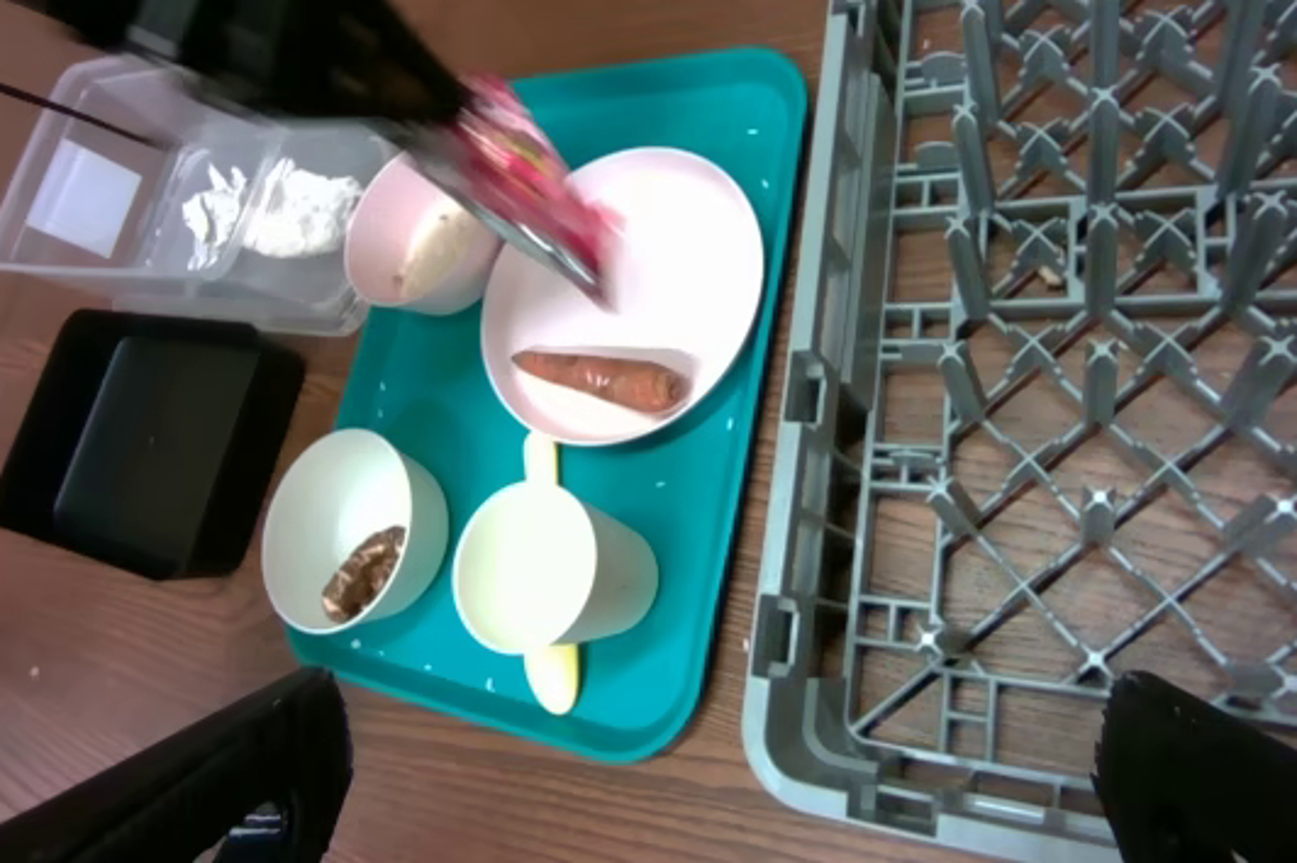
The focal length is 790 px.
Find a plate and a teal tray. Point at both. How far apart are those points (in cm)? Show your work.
Plate: at (683, 269), depth ≈ 46.5 cm
Teal tray: at (715, 103), depth ≈ 49.3 cm
Offset in the image plane ≈ 11.1 cm
Depth offset = 49.3 − 46.5 = 2.8 cm
Total distance = √(offset in the image plane² + depth offset²) = √(11.1² + 2.8²) = 11.4 cm
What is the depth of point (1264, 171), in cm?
34.5
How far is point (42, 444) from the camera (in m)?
0.661
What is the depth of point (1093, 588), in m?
0.331
